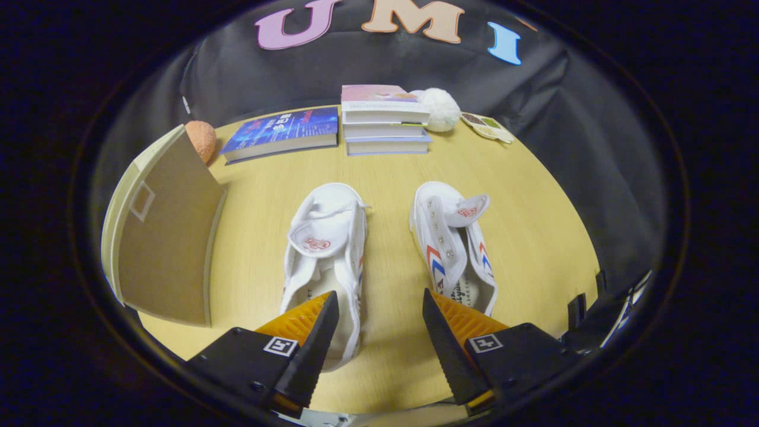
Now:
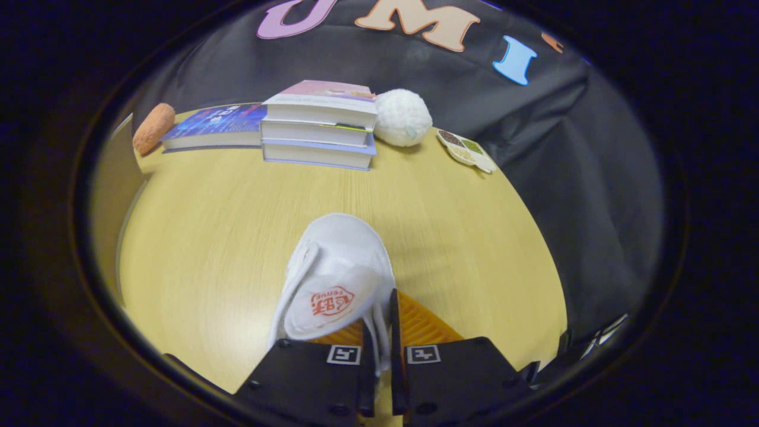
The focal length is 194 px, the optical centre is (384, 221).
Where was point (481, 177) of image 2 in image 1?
[505, 147]
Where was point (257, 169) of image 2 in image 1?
[346, 162]
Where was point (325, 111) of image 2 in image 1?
[390, 113]
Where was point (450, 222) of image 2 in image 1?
[493, 183]
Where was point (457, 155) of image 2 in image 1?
[482, 132]
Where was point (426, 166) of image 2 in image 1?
[464, 145]
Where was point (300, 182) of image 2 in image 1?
[386, 167]
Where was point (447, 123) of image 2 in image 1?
[465, 105]
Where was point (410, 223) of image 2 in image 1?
[469, 186]
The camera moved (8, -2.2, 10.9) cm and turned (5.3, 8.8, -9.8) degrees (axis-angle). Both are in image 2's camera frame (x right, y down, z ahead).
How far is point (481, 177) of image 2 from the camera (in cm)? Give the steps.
In image 1: (505, 147)
Lens distortion: too large to triangulate
Depth by eye ≈ 42.2 cm
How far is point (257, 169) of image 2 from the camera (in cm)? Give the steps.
In image 1: (346, 162)
Lens distortion: too large to triangulate
Depth by eye ≈ 22.9 cm
